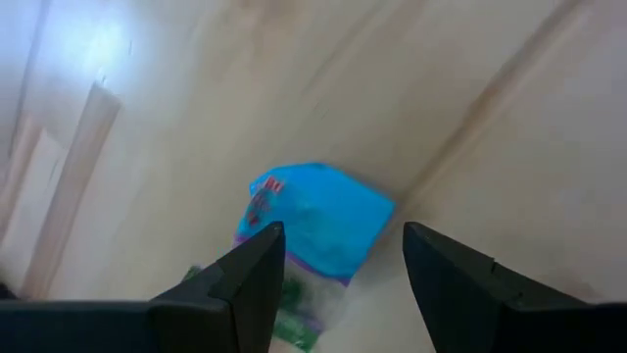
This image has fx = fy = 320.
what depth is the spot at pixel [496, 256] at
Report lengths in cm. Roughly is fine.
12 centimetres.
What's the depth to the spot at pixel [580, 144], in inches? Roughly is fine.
4 inches.
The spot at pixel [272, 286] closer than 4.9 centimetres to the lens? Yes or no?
No.
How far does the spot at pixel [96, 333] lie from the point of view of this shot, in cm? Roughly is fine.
4 centimetres.
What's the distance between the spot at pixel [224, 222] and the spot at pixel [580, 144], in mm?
152 millimetres.
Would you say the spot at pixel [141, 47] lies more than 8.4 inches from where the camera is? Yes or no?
No.
